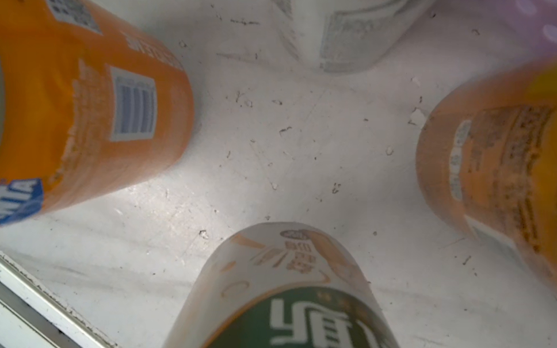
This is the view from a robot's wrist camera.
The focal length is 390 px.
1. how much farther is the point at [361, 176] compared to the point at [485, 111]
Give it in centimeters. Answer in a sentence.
Measured from the camera, the point at [361, 176] sits behind the point at [485, 111] by 6.8 cm.
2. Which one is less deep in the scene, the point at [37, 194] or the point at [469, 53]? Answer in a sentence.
Of the point at [37, 194] and the point at [469, 53], nearest the camera position is the point at [37, 194].
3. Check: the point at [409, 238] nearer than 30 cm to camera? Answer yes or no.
yes
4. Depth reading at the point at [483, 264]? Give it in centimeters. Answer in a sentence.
The estimated depth of the point at [483, 264] from the camera is 18.4 cm.
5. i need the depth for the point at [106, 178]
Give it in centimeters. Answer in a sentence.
Relative to the camera, the point at [106, 178] sits at a depth of 12.0 cm.
